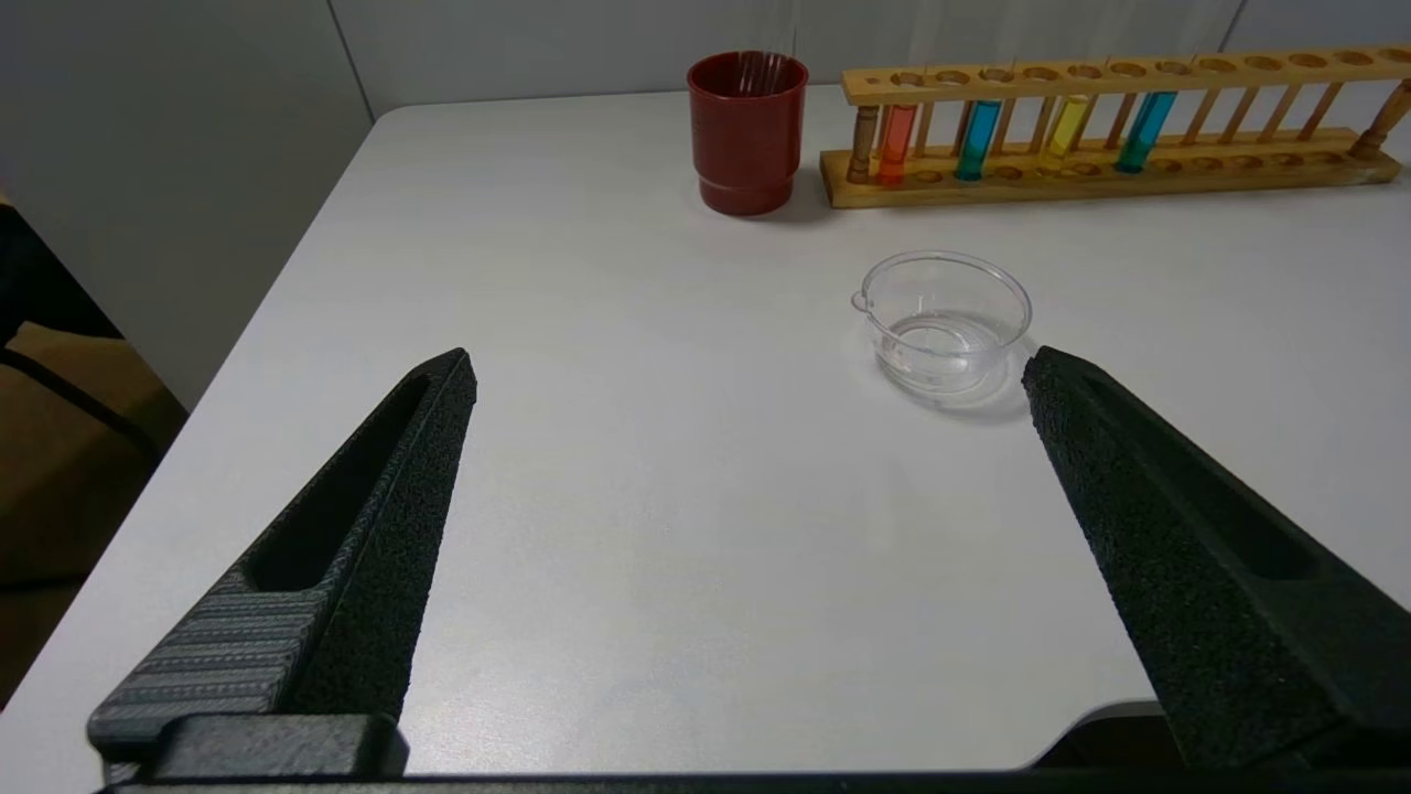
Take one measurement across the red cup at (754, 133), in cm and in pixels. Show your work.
Actual span ≈ 7.3 cm
Edge pixels: (692, 133), (800, 133)
Apparent span = 800 - 692 = 108 px
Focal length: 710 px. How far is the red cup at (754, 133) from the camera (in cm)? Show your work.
Depth = focal length * actual span / apparent span = 710 * 7.3 / 108 = 48.0 cm
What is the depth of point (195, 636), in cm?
6.9
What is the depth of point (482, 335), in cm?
43.1
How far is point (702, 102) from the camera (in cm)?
46.5
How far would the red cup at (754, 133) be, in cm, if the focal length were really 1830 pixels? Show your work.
Depth = focal length * actual span / apparent span = 1830 * 7.3 / 108 = 123.7 cm
